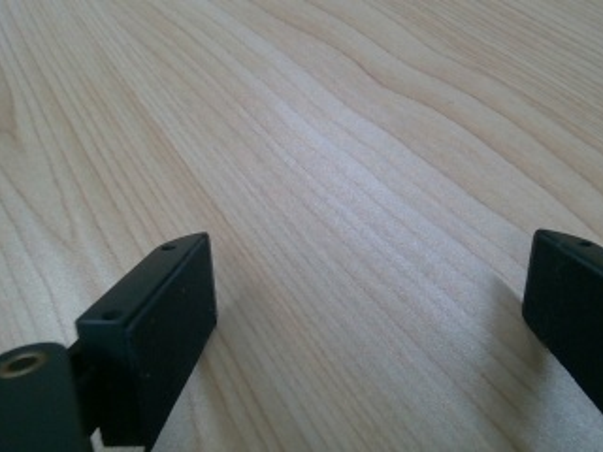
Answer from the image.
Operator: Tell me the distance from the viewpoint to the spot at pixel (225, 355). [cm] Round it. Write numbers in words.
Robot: Ten centimetres.
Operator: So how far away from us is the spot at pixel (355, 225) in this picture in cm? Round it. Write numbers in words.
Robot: Eleven centimetres.
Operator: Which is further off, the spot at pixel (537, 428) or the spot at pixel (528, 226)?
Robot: The spot at pixel (528, 226).
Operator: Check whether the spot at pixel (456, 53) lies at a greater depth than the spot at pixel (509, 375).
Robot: Yep.
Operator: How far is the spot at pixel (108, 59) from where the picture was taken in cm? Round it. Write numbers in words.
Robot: Fifteen centimetres.
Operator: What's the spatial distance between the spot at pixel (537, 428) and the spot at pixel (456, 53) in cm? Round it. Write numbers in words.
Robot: Twelve centimetres.
